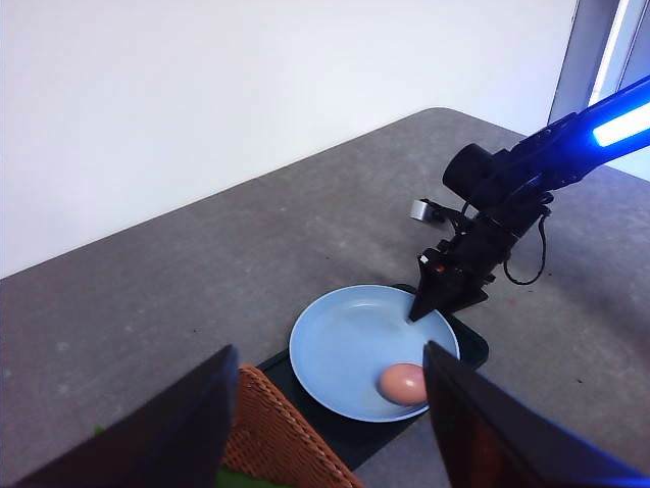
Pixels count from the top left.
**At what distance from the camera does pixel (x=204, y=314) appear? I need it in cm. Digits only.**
65.2

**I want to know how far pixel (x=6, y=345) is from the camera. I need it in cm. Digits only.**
62.3

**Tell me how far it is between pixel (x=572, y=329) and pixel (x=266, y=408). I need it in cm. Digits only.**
41.3

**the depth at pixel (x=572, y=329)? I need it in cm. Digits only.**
60.8

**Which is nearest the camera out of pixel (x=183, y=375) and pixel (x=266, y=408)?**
pixel (x=266, y=408)

